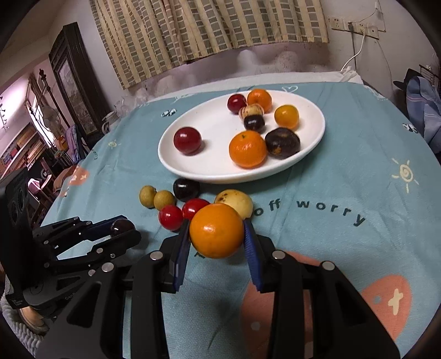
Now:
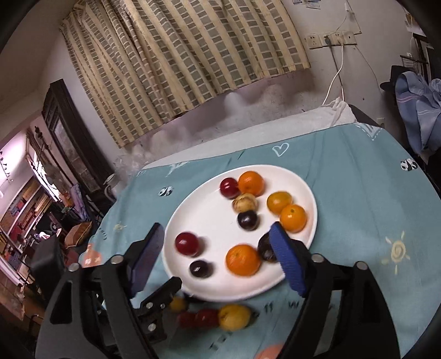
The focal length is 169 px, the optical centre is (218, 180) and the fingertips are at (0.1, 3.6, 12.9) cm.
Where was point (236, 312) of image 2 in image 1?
[238, 194]
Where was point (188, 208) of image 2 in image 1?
[193, 116]
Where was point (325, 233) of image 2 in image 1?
[333, 143]
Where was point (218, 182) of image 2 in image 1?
[226, 99]
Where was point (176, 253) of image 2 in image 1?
[174, 148]
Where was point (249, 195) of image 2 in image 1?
[258, 105]
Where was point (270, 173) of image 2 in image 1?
[279, 97]
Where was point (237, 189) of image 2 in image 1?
[245, 104]
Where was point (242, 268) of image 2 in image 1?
[248, 153]
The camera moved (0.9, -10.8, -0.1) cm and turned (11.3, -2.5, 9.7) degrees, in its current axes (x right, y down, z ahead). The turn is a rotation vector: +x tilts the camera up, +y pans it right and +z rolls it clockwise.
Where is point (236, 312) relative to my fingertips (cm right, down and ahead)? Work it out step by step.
Match in image 1: (238, 194)
Lens distortion: too large to triangulate
Estimated depth: about 14.4 cm
Right of the camera: about 2.0 cm
Down from the camera: about 14.5 cm
From the fingertips = (right, down, depth) - fingertips = (2.0, 14.5, 14.4) - (0.1, 3.6, 12.9) = (1.9, 10.9, 1.5) cm
Between the fingers? no
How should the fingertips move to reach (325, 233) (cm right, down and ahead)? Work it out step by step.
Match in image 1: (333, 143)
Lens distortion: too large to triangulate
Estimated depth: about 18.6 cm
Right of the camera: about 14.4 cm
Down from the camera: about 7.1 cm
From the fingertips = (right, down, depth) - fingertips = (14.4, 7.1, 18.6) - (0.1, 3.6, 12.9) = (14.3, 3.5, 5.7) cm
Between the fingers? no
